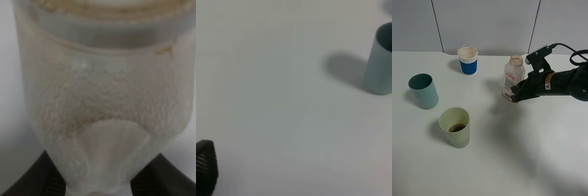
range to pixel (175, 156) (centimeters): 17.0
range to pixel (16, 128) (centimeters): 17.1
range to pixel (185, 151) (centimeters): 17.2
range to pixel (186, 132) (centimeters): 17.9
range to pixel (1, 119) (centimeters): 17.3
